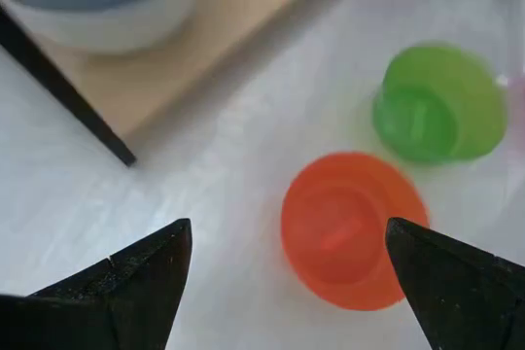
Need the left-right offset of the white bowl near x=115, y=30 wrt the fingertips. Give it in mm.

102 mm to the left

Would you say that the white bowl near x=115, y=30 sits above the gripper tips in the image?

Yep

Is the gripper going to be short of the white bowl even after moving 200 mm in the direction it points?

Nope

